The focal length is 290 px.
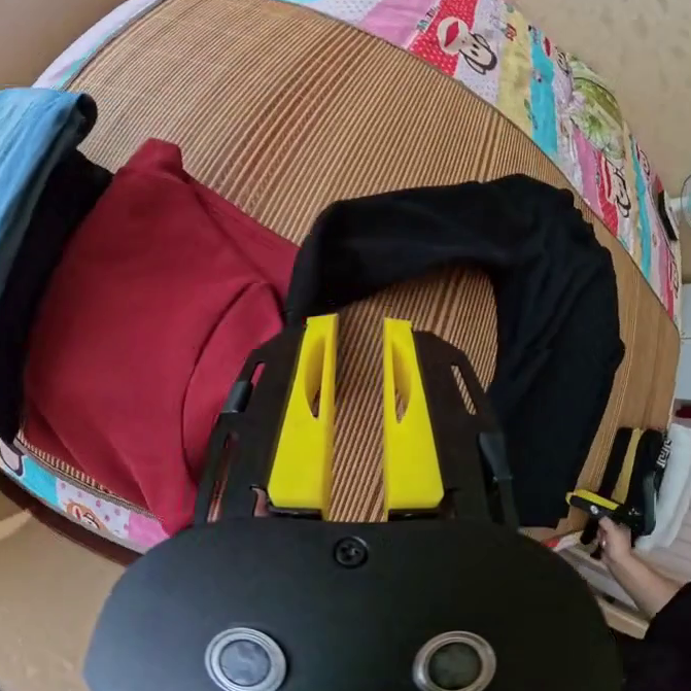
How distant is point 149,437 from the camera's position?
8.96 inches

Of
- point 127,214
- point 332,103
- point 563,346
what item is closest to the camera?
point 127,214

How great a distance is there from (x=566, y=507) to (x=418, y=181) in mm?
732

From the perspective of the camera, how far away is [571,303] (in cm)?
44.4

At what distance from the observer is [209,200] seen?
0.27 m

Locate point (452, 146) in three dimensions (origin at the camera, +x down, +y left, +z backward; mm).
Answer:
(-326, -174, -387)

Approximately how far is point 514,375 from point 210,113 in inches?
23.18

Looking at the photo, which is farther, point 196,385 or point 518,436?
point 518,436

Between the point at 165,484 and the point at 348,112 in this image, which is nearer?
the point at 165,484

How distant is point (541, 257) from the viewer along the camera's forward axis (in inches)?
16.23

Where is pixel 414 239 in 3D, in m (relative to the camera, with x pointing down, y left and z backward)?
(-0.136, -0.088, -0.349)

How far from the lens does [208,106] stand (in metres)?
0.28

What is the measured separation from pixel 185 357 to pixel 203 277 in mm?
79

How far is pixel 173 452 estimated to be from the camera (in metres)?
0.23

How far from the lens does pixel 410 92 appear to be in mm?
362

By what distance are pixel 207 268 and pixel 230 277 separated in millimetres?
25

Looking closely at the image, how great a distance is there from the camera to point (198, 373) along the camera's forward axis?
0.800ft

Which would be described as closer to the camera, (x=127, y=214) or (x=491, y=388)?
(x=127, y=214)

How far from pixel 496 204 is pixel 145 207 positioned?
1.533 ft

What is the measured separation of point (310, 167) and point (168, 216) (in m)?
0.18

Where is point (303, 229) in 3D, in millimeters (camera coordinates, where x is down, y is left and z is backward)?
(-134, 50, -319)

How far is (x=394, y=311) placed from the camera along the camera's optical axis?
359 millimetres

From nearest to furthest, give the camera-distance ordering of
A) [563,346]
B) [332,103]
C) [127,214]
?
[127,214]
[332,103]
[563,346]
